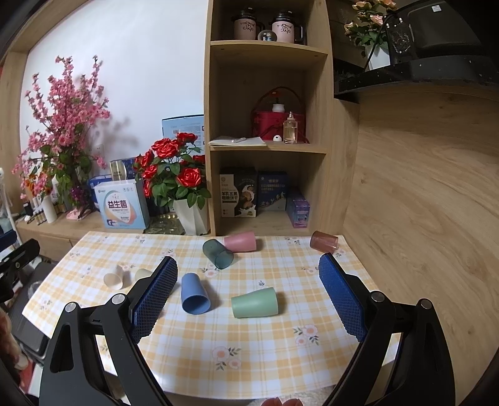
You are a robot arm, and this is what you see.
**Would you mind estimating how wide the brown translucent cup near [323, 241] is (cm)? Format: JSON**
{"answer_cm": 7.2}

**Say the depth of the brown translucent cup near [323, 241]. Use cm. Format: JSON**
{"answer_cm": 65.6}

